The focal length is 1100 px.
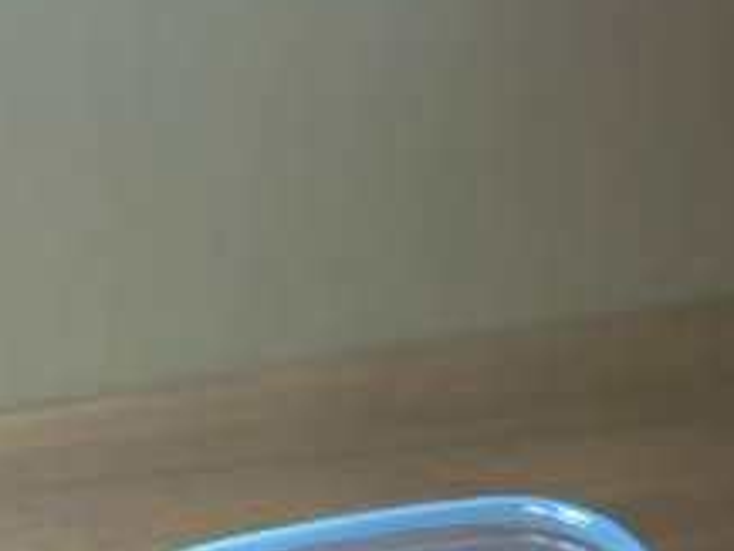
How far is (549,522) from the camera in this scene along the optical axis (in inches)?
13.26

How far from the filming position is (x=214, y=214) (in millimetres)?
602

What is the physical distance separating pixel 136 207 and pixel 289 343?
0.117m

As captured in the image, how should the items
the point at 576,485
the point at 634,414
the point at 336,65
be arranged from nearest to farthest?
the point at 576,485, the point at 634,414, the point at 336,65

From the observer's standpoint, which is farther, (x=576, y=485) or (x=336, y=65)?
(x=336, y=65)

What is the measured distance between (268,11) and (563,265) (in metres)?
0.221

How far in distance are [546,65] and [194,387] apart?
0.852 ft

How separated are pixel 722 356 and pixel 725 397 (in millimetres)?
47

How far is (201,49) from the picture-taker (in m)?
0.574

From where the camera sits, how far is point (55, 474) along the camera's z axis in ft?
1.747

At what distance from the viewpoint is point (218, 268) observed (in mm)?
612

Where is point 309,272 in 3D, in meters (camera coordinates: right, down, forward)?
(-0.034, -0.001, 0.624)

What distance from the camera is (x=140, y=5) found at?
56.1 centimetres

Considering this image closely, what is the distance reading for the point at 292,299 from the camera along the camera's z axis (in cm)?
62.7

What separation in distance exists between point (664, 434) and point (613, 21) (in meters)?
0.225

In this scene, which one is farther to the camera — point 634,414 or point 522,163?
point 522,163

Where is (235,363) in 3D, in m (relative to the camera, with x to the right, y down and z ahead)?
(-0.078, 0.052, 0.632)

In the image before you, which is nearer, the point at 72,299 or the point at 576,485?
the point at 576,485

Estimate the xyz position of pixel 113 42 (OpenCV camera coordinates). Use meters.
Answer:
(-0.130, -0.118, 0.564)

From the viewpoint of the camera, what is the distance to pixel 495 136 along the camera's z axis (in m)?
0.621

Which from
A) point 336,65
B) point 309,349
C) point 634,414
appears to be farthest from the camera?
point 309,349

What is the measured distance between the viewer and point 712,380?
1.889 ft

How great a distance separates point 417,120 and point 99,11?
0.176 m
